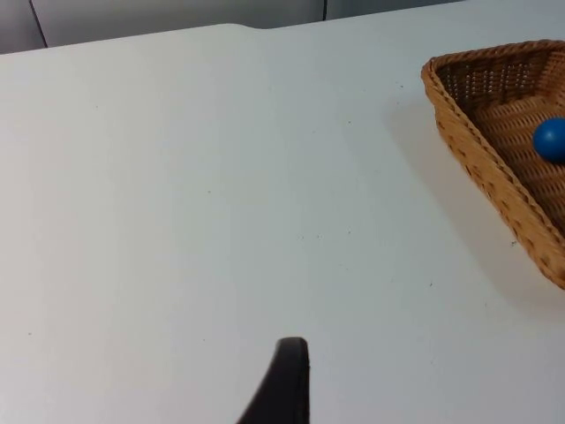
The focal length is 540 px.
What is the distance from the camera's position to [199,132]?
613mm

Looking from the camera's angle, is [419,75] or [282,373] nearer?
[282,373]

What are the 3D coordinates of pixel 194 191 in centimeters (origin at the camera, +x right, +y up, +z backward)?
(-9.3, 3.1, -55.1)

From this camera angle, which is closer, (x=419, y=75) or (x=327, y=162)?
(x=327, y=162)

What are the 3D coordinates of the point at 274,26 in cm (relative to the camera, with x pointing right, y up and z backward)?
(-1.6, 29.9, -83.2)

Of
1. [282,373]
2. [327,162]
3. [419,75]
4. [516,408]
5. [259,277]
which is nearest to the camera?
[282,373]

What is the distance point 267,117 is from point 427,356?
0.331 m

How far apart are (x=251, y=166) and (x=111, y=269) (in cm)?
18.1

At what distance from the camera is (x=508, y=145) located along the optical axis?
1.933 ft

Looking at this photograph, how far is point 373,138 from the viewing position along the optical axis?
0.608 metres

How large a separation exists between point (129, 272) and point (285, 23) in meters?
0.511

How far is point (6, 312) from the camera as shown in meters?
0.456

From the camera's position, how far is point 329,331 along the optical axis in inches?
17.57

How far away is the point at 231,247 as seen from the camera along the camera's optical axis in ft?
1.652

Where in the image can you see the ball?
[552,140]

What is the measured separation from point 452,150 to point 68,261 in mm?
402

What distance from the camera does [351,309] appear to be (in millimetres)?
461

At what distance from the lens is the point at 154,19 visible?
78.6cm

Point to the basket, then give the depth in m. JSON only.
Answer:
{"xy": [477, 169], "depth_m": 0.537}
